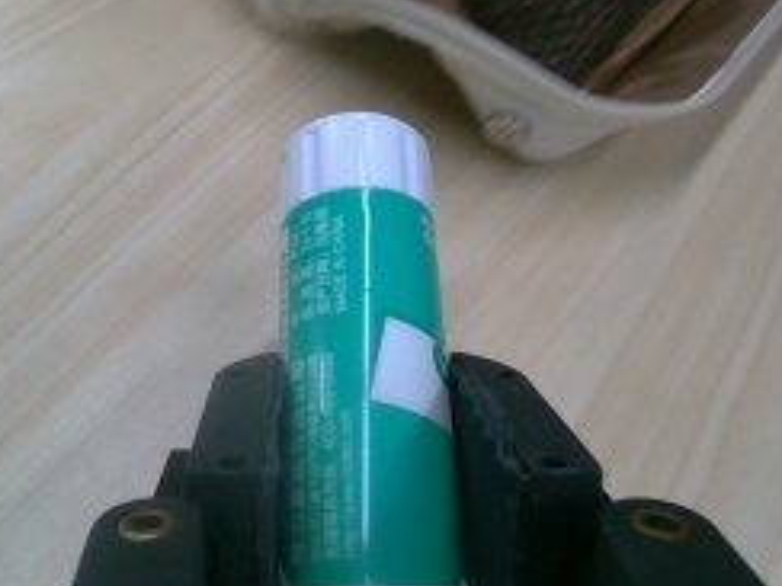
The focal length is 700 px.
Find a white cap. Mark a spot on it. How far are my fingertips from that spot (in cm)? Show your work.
Where the fingertips would meet: at (357, 414), depth ≈ 11.4 cm
White cap: at (357, 148), depth ≈ 11.3 cm
Forward = object depth - fingertip depth = 11.3 - 11.4 = -0.1 cm
Right of the fingertips ≈ 0.0 cm
Down from the fingertips ≈ -4.3 cm
Total distance = √(forward² + right² + down²) = √((-0.1)² + 0.0² + (-4.3)²) = 4.3 cm
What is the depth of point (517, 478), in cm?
7.4
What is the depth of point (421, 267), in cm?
10.5
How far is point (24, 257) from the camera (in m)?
0.148
